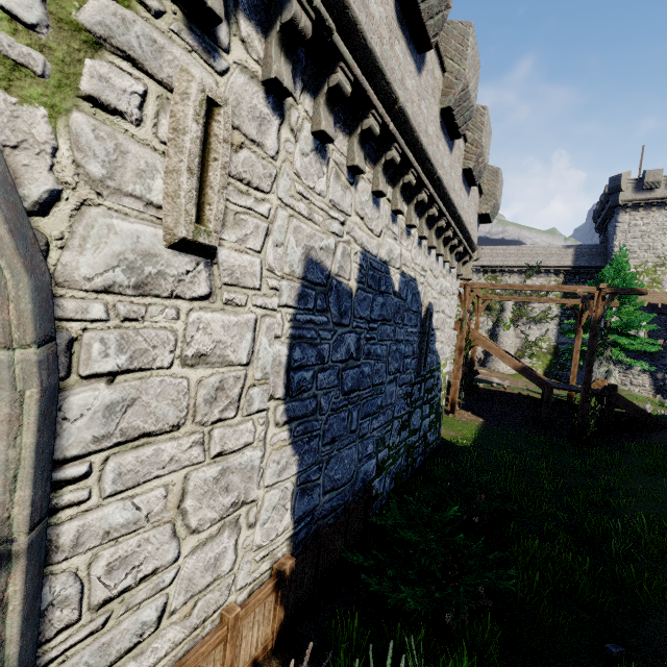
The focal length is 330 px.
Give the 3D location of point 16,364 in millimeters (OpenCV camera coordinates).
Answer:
(-1867, 181, 1962)

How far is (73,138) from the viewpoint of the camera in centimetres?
226

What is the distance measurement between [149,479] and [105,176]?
254 cm

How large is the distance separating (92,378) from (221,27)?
3.36 meters

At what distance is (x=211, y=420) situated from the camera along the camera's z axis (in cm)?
354

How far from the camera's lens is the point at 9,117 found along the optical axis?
1985 millimetres

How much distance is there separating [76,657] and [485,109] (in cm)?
1336

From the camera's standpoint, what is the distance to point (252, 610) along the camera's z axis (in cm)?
423

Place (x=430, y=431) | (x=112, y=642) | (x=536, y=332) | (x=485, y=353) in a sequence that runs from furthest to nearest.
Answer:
(x=485, y=353)
(x=536, y=332)
(x=430, y=431)
(x=112, y=642)

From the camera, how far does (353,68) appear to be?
4434 mm

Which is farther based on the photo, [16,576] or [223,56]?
[223,56]

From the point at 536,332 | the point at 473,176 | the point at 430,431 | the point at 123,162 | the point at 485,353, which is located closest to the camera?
the point at 123,162

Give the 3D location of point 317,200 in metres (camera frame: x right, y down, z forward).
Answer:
(-0.23, -1.91, 4.79)

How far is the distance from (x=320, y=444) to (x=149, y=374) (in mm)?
3429

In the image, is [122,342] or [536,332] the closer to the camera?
[122,342]

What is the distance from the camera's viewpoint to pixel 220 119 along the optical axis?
3.08 metres

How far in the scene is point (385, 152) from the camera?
6.09 meters

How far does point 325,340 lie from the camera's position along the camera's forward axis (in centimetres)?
542

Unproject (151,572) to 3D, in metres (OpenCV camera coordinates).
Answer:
(-1.71, 2.25, 3.14)

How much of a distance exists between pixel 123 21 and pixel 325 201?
9.59 feet

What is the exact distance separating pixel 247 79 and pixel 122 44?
1.30 metres

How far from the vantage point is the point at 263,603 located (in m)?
4.45

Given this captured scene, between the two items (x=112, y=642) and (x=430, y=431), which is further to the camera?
(x=430, y=431)
